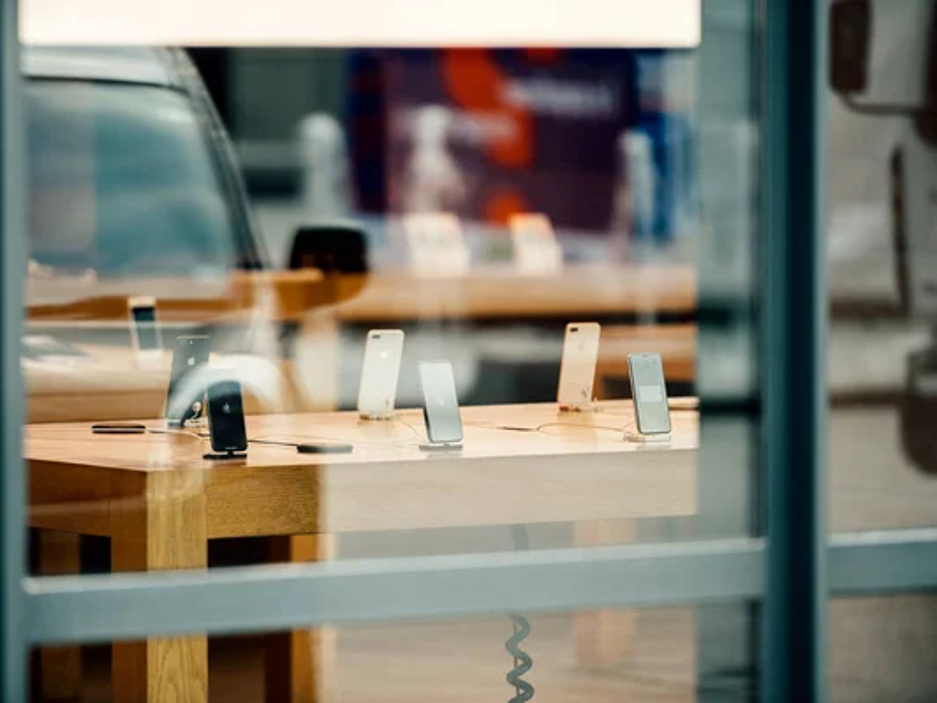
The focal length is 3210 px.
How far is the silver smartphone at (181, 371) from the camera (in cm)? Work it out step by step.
Edge pixels: (192, 335), (180, 426)
True size parallel to the image plane ≈ 24.0 cm
Apparent size = √((192 - 180)² + (426 - 335)²) = 92 px
Depth = focal length · true size / apparent size = 3210 · 24.0 / 92 = 837.4 cm
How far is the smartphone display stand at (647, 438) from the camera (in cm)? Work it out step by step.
Edge pixels: (624, 437), (671, 438)
True size parallel to the image plane ≈ 11.0 cm
Apparent size = √((671 - 624)² + (438 - 437)²) = 47 px
Depth = focal length · true size / apparent size = 3210 · 11.0 / 47 = 751.3 cm
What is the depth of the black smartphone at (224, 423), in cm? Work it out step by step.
Edge pixels: (222, 380), (230, 456)
True size parallel to the image plane ≈ 17.7 cm
Apparent size = √((230 - 222)² + (456 - 380)²) = 76 px
Depth = focal length · true size / apparent size = 3210 · 17.7 / 76 = 747.6 cm
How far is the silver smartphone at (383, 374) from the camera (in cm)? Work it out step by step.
Edge pixels: (386, 329), (373, 419)
True size parallel to the image plane ≈ 25.4 cm
Apparent size = √((386 - 373)² + (419 - 329)²) = 91 px
Depth = focal length · true size / apparent size = 3210 · 25.4 / 91 = 896.0 cm
